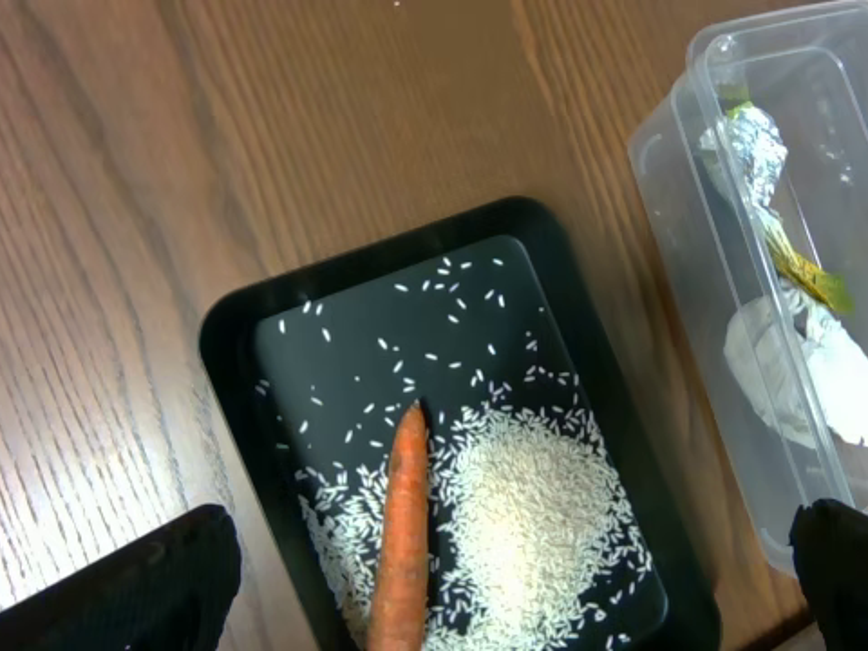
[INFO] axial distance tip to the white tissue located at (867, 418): 223 mm.
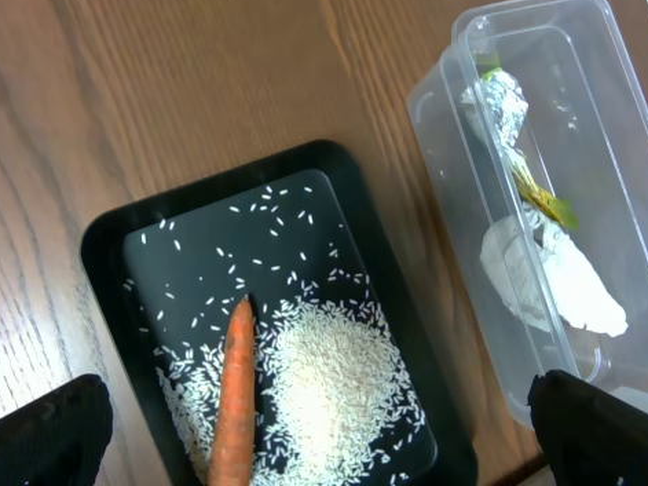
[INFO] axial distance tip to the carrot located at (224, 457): 121 mm.
